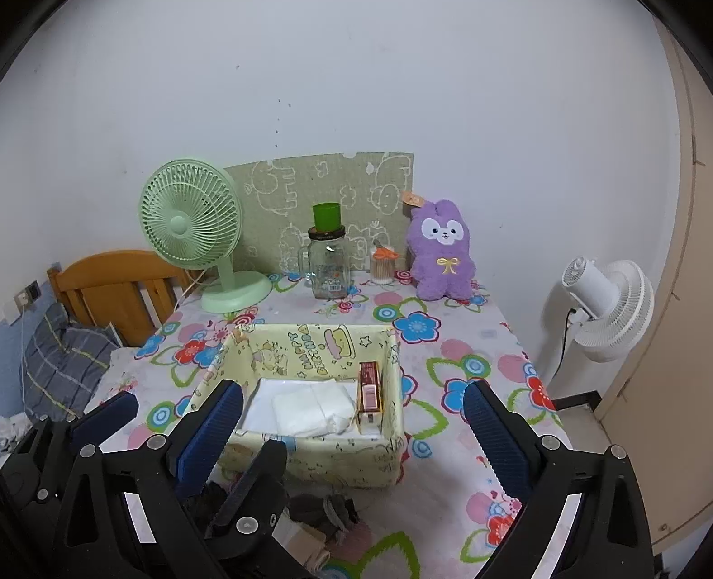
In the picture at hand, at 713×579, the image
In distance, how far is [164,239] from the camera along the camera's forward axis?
41.2cm

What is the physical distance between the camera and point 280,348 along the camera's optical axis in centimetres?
32.3

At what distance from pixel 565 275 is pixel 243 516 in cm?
76.9

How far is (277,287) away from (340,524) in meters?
0.520

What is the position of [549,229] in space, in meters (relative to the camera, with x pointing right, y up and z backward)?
(0.512, 0.167, -0.601)

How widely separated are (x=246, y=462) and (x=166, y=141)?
734 mm

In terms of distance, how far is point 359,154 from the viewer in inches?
21.88

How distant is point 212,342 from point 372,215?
431 millimetres

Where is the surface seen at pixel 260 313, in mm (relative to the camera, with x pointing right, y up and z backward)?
(-188, -45, -524)

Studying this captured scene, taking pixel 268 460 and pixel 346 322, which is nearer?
pixel 268 460

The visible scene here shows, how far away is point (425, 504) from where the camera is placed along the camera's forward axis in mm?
205

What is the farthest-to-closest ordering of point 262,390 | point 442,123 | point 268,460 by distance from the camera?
point 442,123 > point 262,390 > point 268,460

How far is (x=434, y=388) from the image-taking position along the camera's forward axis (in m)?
0.343

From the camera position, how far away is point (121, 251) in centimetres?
63.6

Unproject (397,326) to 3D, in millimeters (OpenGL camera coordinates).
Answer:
(70, -63, -472)

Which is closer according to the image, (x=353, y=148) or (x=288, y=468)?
(x=288, y=468)

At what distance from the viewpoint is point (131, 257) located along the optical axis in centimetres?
63.8

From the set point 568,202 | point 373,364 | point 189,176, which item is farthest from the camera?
point 568,202

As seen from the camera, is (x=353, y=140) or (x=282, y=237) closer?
(x=353, y=140)

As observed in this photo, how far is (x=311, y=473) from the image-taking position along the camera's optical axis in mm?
210

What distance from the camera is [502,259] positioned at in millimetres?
651

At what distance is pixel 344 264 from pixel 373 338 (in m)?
0.254

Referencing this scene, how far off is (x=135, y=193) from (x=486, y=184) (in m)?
0.928
